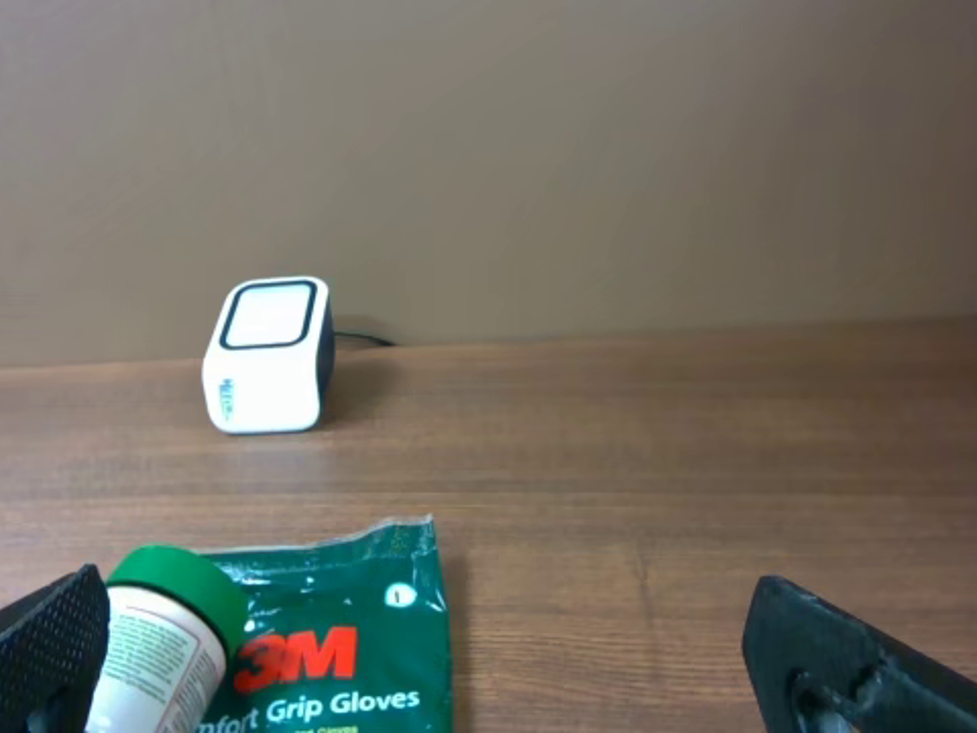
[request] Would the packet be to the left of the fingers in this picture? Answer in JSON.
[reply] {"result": true}
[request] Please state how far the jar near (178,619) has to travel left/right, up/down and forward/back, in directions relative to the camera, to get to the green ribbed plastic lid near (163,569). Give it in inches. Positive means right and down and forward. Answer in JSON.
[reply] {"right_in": -0.5, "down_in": -0.6, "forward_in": 0.6}
